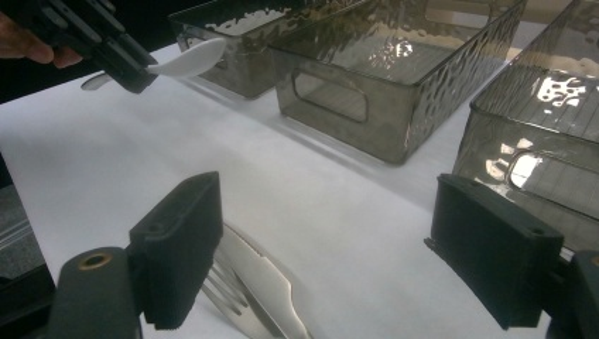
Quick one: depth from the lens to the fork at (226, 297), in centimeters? 19.0 cm
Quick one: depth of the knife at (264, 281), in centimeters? 19.2 cm
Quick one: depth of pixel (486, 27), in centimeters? 27.3 cm
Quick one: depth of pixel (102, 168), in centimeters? 29.8 cm
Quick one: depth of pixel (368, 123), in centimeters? 25.3 cm
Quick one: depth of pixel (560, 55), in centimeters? 34.4 cm
